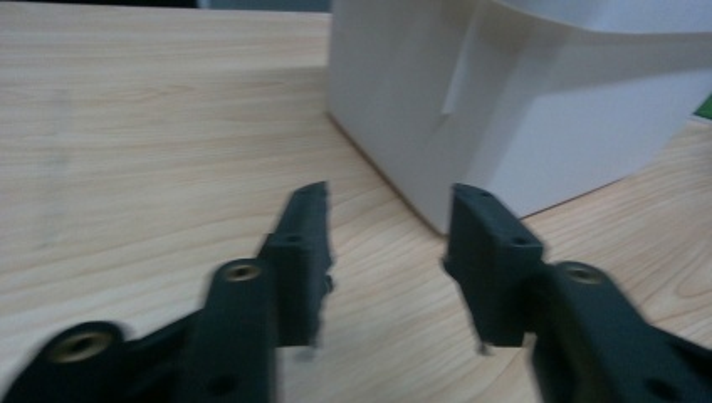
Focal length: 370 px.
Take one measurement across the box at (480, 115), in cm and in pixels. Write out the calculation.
Real span ~ 24.8 cm
Edge pixels: (333, 115), (689, 115)
Apparent span = 689 - 333 = 356 px
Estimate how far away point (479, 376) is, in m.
0.148
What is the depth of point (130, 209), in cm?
18.4
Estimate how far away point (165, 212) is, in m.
0.186
